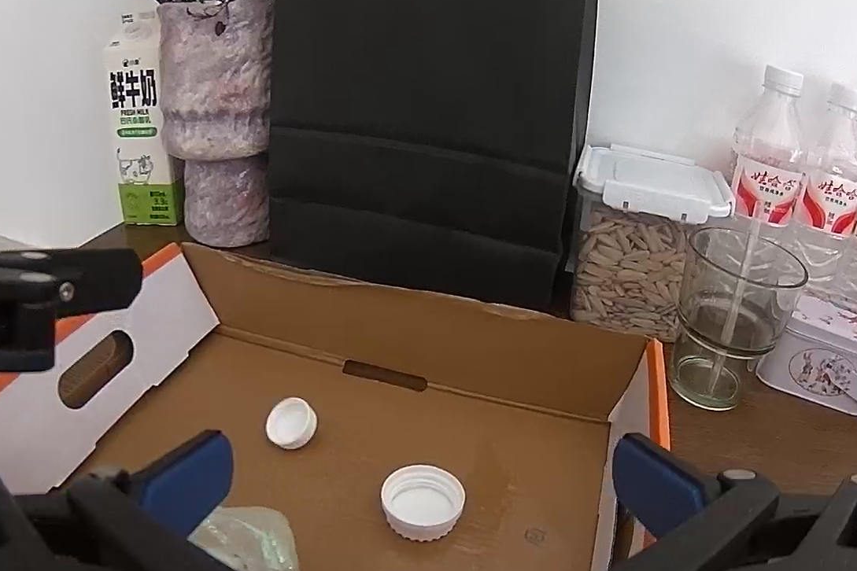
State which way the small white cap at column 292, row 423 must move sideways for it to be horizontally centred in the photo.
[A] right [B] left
[A]
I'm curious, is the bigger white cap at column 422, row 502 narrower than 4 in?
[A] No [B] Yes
[B]
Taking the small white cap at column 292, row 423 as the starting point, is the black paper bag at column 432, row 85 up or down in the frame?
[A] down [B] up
[B]
